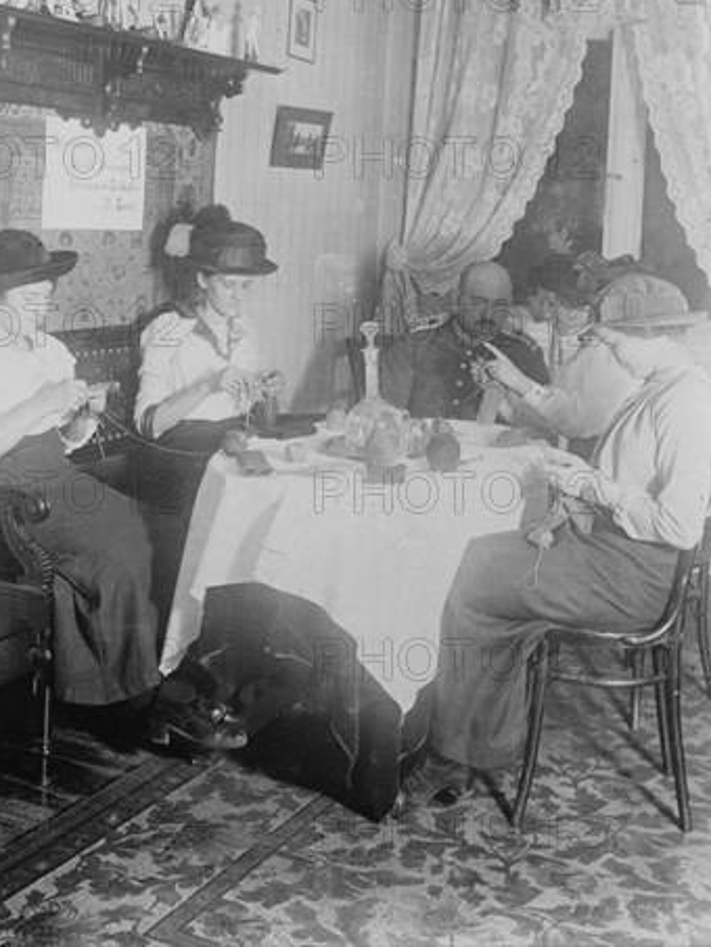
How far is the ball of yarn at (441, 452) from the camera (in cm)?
359.4
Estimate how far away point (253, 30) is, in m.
5.004
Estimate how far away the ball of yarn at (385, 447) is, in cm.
356.4
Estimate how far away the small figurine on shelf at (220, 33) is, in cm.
486.3
